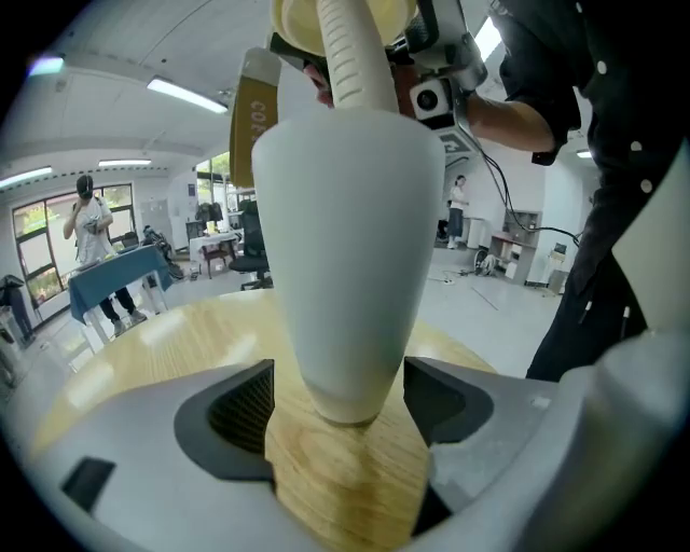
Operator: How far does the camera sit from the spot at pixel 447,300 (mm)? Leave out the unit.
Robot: 1782
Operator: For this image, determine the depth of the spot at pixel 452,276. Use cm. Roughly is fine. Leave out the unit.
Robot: 244
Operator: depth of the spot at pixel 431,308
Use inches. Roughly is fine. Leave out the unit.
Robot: 65
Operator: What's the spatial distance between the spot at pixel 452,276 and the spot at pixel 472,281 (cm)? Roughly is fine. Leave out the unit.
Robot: 35
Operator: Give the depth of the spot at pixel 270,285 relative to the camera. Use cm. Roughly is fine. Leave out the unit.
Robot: 186
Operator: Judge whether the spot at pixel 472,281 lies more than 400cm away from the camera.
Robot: Nope
